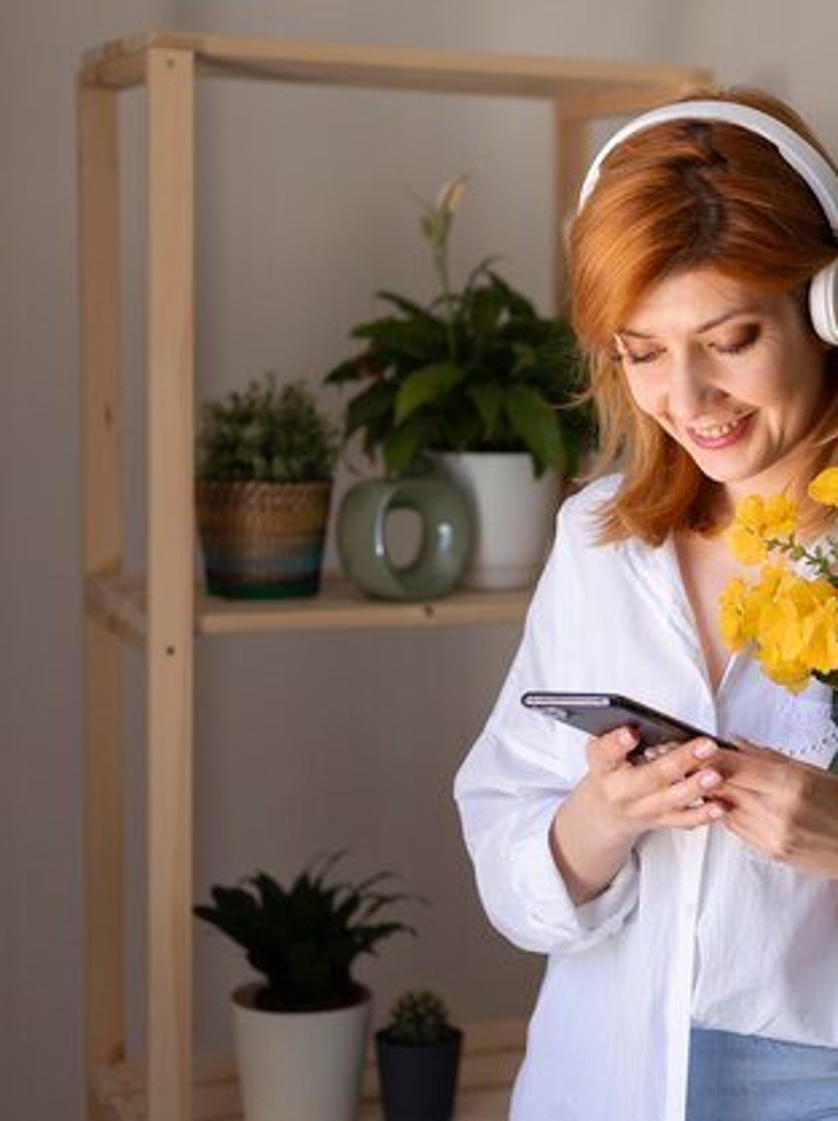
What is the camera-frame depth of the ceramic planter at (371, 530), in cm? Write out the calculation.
Edge pixels: (335, 538), (473, 538)
Real size across the line of sight: about 14.8 cm
Apparent size = 473 - 335 = 138 px
Focal length: about 2240 px
Distance = focal length * real size / apparent size = 2240 * 14.8 / 138 = 240.2 cm
